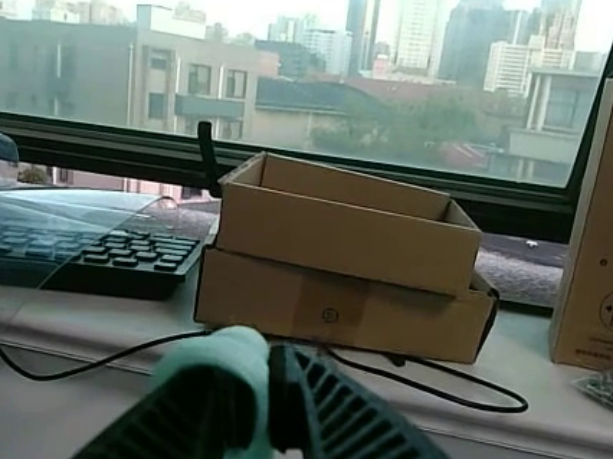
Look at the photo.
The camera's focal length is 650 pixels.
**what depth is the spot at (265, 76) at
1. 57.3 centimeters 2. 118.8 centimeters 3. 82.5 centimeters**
3.

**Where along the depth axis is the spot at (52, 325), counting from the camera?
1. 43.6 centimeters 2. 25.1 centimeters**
1.

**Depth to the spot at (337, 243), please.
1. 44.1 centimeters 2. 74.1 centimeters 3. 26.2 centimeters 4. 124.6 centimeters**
1.

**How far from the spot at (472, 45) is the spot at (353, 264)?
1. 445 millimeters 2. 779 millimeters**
1.

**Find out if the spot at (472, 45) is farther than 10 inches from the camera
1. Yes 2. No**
1.

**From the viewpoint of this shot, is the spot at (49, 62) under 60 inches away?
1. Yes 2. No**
1.

